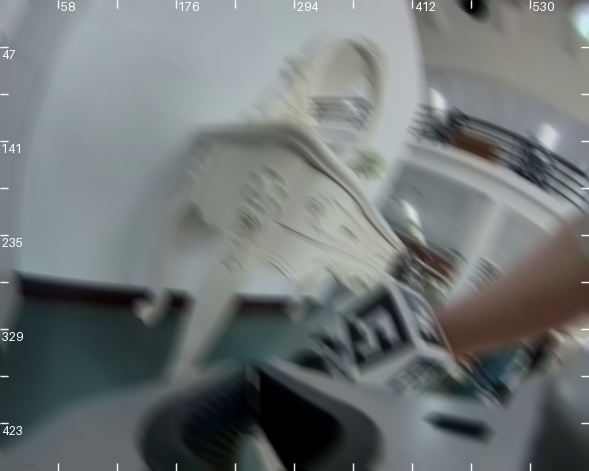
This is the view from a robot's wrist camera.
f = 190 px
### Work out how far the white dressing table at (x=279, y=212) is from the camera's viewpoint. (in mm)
Roughly 343 millimeters from the viewpoint.

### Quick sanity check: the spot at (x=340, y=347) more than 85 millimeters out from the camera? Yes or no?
yes

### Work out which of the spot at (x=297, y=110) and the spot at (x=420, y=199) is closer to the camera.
Pretty sure it's the spot at (x=297, y=110).

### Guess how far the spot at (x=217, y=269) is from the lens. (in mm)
311 millimeters from the camera.

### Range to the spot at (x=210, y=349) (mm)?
I'd estimate 700 millimeters.

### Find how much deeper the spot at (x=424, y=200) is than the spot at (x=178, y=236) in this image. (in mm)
The spot at (x=424, y=200) is farther by 3656 millimeters.

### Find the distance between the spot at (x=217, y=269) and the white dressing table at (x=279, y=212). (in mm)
Around 148 millimeters, point to point.

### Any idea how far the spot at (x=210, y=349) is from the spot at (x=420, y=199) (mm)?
Looks like 4990 millimeters.

